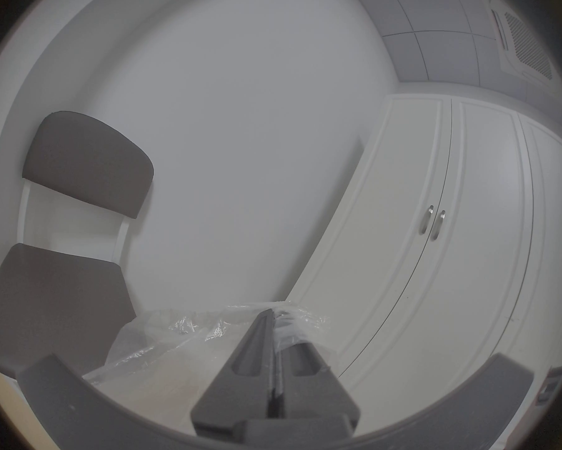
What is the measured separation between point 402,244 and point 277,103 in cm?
74.1

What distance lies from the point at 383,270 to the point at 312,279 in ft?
0.97

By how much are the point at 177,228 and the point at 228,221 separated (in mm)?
203

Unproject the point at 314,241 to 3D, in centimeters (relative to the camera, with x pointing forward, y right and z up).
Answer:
(107.1, 22.7, -11.0)

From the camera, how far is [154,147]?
0.40 metres

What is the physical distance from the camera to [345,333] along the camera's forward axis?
501 mm

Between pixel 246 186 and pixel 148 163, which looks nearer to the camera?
pixel 148 163

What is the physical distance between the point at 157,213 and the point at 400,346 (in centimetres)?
92.4

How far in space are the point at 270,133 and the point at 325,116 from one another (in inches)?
15.14

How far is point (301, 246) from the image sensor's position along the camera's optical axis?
99.8cm

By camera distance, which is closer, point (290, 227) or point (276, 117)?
point (276, 117)

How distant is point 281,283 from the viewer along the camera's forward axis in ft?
3.34

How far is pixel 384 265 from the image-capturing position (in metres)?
0.51

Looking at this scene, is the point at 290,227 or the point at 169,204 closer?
the point at 169,204

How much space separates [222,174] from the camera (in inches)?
22.55

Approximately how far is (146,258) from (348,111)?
1.32m

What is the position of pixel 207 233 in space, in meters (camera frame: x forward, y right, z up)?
(0.611, -0.296, -0.034)

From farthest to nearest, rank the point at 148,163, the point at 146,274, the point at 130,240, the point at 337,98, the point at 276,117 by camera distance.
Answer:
the point at 337,98, the point at 276,117, the point at 146,274, the point at 130,240, the point at 148,163

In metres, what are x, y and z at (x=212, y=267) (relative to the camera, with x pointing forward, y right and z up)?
(0.674, -0.305, -0.190)

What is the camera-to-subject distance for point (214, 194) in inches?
22.85

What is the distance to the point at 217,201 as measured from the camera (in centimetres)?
59.8

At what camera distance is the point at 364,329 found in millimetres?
466

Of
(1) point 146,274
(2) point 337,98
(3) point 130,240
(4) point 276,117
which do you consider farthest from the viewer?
(2) point 337,98
